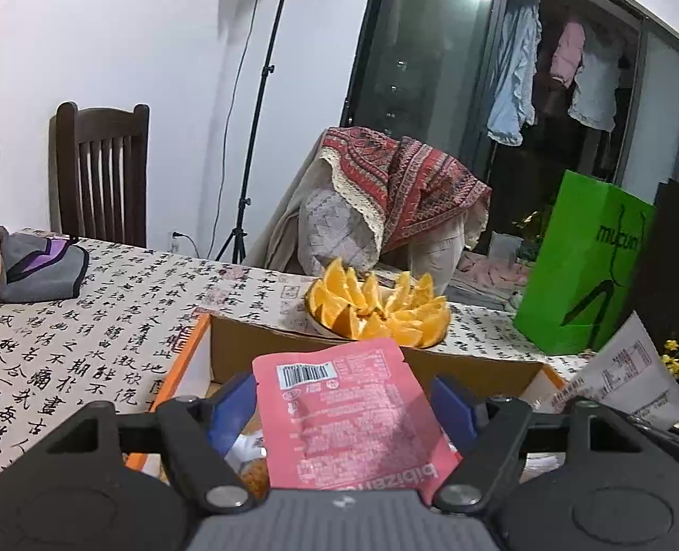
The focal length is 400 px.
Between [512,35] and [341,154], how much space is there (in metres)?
1.984

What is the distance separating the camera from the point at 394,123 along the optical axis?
1.907 metres

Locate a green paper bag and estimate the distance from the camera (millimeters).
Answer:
(584,264), 490 millimeters

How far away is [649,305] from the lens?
20.27 inches

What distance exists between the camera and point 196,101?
4.650 ft

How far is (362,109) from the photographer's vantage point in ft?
6.061

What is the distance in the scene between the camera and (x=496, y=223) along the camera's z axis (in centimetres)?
334.1

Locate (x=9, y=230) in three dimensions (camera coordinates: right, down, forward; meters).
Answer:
(-0.596, -0.085, 0.535)

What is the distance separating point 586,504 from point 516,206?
3399 millimetres

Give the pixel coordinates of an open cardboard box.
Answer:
(296, 343)

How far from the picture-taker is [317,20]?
152.2 cm

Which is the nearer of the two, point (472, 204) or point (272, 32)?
point (472, 204)

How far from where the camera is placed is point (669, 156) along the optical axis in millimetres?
1930

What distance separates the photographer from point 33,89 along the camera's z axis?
504 mm

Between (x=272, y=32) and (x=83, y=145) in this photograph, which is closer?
(x=83, y=145)

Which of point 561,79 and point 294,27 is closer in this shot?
point 294,27

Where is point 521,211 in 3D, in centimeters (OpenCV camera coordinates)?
(154.7, -55.2, 311.6)

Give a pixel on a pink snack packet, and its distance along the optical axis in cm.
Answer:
(349, 418), 13.8 cm

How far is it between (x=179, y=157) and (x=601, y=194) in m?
1.414

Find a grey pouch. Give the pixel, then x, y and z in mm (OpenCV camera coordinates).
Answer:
(40,264), at (-404, -17, 427)

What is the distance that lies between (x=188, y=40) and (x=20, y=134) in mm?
879
